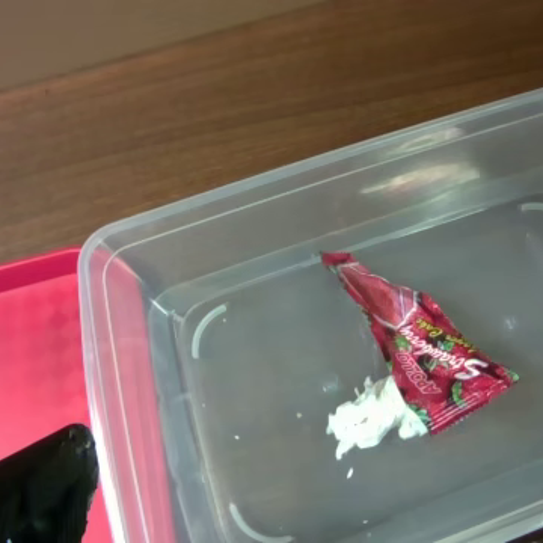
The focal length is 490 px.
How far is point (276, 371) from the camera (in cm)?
30.6
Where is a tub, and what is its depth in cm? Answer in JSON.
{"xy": [121, 355], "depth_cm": 23.0}
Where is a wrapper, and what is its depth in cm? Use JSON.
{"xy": [426, 355], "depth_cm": 26.5}
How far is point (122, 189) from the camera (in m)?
0.37
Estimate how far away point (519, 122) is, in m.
0.27
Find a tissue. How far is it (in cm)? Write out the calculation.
Position in the image: (365, 423)
Opposite edges: (363, 388), (380, 443)
Size in pixels = √((380 − 363)² + (443 − 388)²) = 58 px
Physical size ≈ 3.1 cm
Distance from the camera = focal length × physical size ÷ size in pixels = 490 × 3.1 ÷ 58 = 26.2 cm
